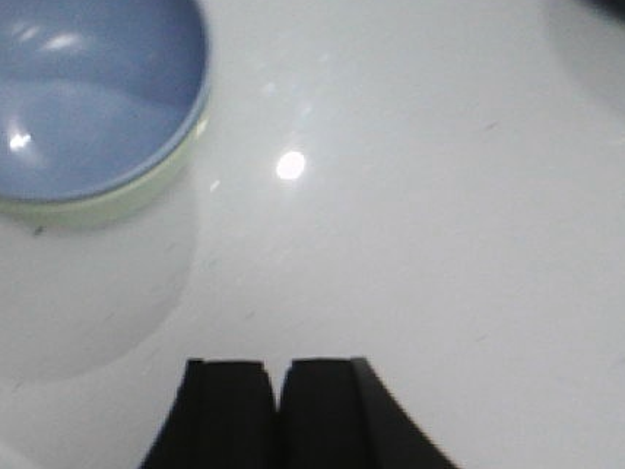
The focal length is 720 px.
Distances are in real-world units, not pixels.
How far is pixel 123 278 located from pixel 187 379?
0.251 metres

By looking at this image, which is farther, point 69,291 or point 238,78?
point 238,78

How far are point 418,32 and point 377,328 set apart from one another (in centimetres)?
19.1

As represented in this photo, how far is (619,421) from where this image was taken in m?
0.338

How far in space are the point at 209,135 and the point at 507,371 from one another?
0.192m

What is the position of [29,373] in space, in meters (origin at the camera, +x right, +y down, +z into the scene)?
(-0.127, 0.062, 0.318)

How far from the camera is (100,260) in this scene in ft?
1.136

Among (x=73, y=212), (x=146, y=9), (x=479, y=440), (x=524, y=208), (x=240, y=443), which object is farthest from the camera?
(x=524, y=208)

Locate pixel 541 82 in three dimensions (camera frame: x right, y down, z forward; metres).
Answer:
(0.132, -0.088, 0.426)

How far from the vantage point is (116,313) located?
335mm

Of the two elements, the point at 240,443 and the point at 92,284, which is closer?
the point at 240,443

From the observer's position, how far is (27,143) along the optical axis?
351 millimetres

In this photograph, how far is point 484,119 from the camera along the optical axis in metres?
0.411

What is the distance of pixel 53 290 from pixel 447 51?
0.858ft

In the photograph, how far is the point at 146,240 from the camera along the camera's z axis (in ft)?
1.161

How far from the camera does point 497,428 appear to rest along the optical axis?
33.0cm

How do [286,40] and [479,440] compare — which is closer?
[479,440]

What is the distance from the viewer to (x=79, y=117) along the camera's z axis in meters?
0.360

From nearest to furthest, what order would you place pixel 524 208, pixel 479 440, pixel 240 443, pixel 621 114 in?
pixel 240 443
pixel 479 440
pixel 524 208
pixel 621 114

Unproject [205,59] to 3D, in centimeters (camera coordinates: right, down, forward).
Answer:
(-4.8, -7.9, 32.0)

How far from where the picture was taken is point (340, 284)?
35.5 cm

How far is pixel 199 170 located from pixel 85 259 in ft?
0.247
